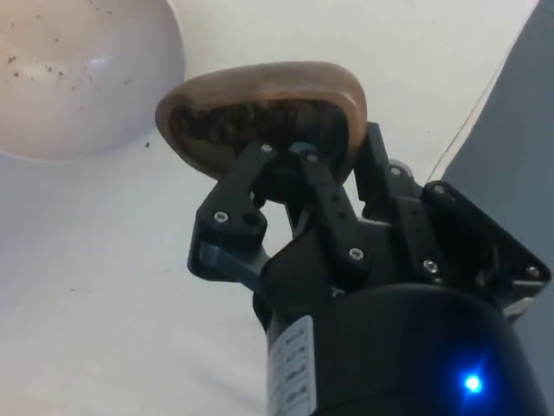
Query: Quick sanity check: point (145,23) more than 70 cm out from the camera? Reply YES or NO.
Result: NO.
